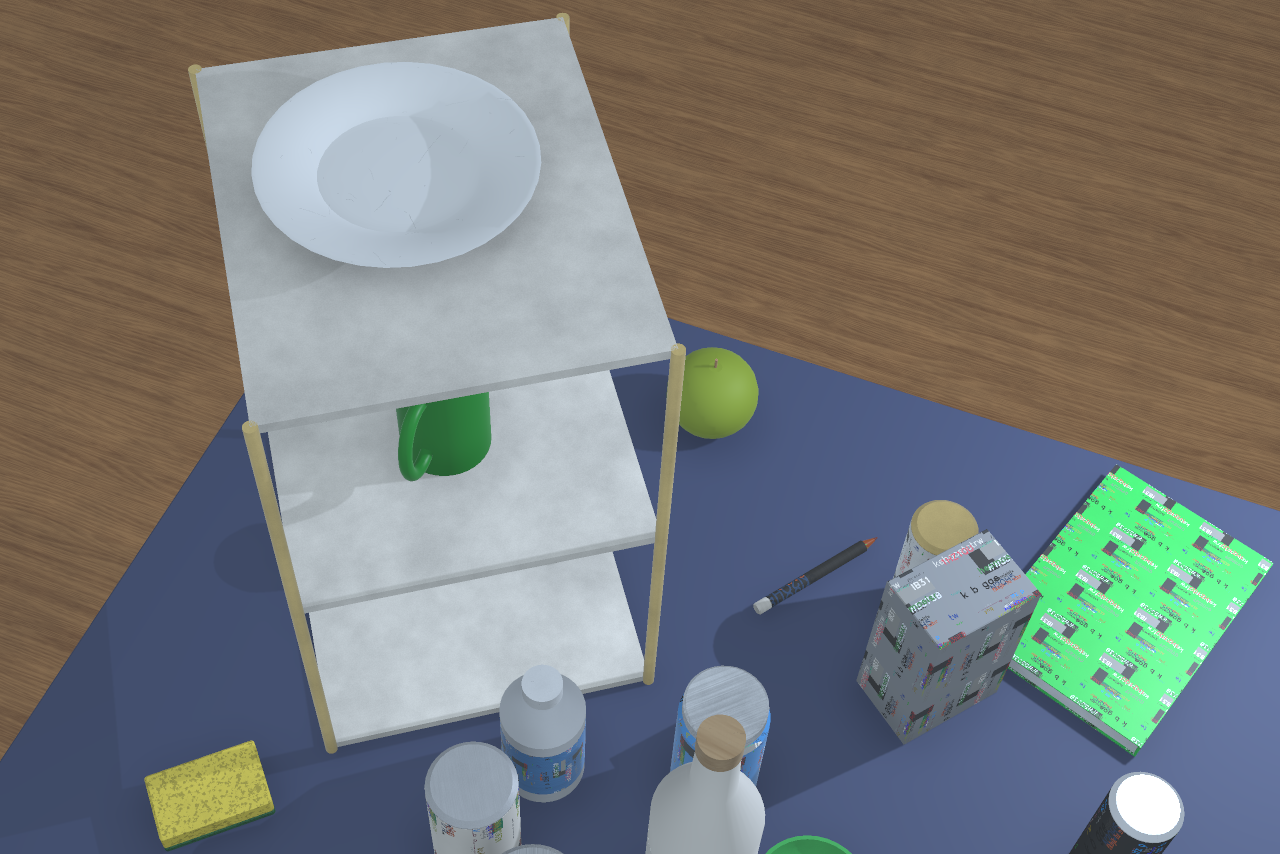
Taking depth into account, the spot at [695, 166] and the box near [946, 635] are 1.64 m apart.
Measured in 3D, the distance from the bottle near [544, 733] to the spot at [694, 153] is 1.69 m.
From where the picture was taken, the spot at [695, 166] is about 2.74 m away.
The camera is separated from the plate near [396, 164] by 1.09 m.
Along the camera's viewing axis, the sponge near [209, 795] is 1.27 m out.
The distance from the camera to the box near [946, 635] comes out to 1.22 m.
